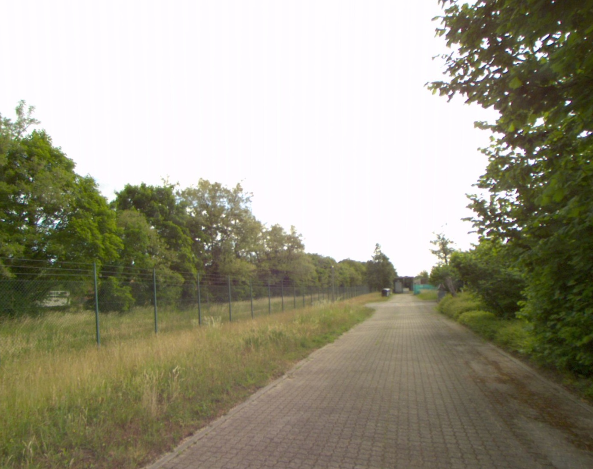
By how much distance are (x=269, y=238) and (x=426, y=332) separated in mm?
42449

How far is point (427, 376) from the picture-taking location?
722cm

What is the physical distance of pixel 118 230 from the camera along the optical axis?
24.1 meters

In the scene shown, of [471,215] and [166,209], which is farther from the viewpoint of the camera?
[166,209]

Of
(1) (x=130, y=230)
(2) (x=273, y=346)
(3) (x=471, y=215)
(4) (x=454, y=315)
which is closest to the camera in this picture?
(3) (x=471, y=215)

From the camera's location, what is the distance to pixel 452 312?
20.2m

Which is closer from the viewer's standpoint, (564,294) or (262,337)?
(564,294)

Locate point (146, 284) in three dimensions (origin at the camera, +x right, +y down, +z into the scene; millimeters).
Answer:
(-11937, 3944, 29936)

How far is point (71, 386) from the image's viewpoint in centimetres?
565

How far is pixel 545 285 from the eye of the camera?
6.28 m

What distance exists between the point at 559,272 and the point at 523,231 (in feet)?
3.70

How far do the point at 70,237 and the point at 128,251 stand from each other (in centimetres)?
652

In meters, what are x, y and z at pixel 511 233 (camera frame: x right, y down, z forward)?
(3.96, 0.02, 7.66)

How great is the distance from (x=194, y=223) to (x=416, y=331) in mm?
30999

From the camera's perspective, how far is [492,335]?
36.0ft

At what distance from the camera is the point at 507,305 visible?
36.9ft

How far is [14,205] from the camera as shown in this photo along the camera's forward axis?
68.4 ft

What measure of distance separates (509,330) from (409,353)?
9.41ft

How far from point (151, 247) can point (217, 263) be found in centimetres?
1509

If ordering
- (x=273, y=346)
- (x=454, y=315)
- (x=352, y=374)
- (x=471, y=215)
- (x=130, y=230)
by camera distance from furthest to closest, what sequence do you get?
(x=130, y=230), (x=454, y=315), (x=273, y=346), (x=471, y=215), (x=352, y=374)

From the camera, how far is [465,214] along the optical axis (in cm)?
839

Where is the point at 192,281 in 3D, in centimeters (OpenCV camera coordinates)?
(-1025, 455, 3717)

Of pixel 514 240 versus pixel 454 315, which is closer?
pixel 514 240
